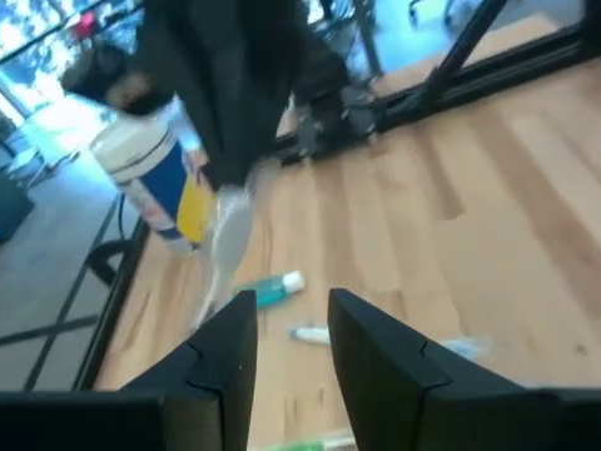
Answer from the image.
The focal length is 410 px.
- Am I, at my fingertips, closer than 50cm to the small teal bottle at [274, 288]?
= Yes.
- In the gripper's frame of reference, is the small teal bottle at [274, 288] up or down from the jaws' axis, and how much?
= Down: 17.5cm.
